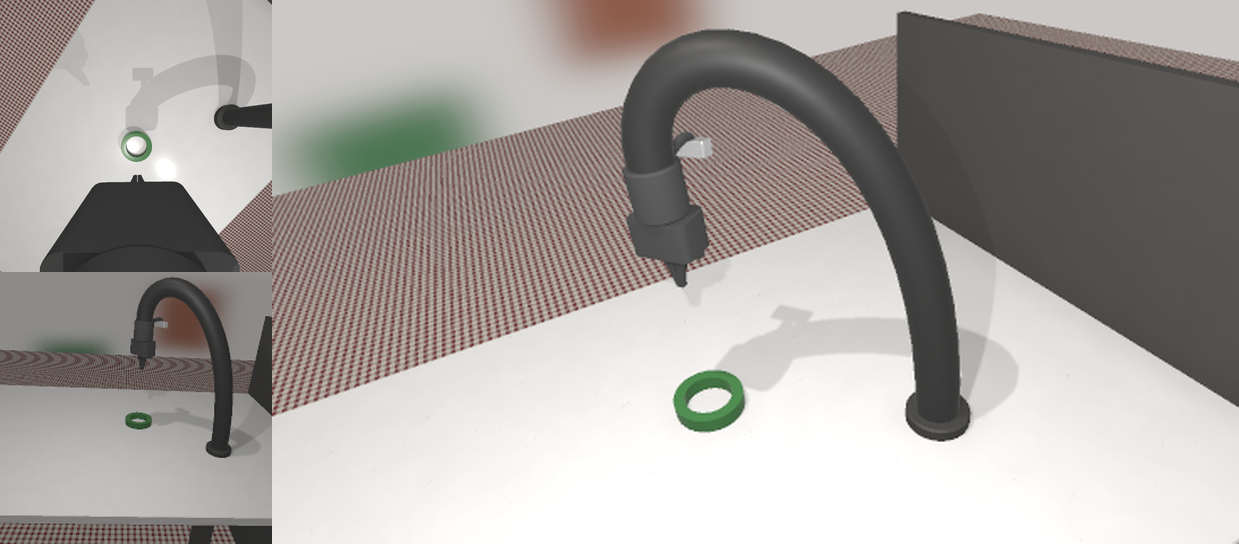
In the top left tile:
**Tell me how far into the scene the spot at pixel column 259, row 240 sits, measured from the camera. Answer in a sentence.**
From the viewpoint of this photo, the spot at pixel column 259, row 240 is 144.5 centimeters away.

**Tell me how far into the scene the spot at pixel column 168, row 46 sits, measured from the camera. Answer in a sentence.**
From the viewpoint of this photo, the spot at pixel column 168, row 46 is 35.1 centimeters away.

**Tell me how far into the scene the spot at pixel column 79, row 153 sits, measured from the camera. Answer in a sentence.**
From the viewpoint of this photo, the spot at pixel column 79, row 153 is 39.6 centimeters away.

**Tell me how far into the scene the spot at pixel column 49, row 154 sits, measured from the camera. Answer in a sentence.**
From the viewpoint of this photo, the spot at pixel column 49, row 154 is 39.6 centimeters away.

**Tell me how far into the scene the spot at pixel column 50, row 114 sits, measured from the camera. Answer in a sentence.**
From the viewpoint of this photo, the spot at pixel column 50, row 114 is 37.7 centimeters away.

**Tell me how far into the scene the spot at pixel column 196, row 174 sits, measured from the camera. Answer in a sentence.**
From the viewpoint of this photo, the spot at pixel column 196, row 174 is 41.1 centimeters away.

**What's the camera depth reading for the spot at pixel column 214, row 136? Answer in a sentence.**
The z-distance from the camera to the spot at pixel column 214, row 136 is 39.1 centimeters.

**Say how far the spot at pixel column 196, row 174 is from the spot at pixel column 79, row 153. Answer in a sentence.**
The spot at pixel column 79, row 153 lies at a distance from the spot at pixel column 196, row 174 of about 46.2 centimeters.

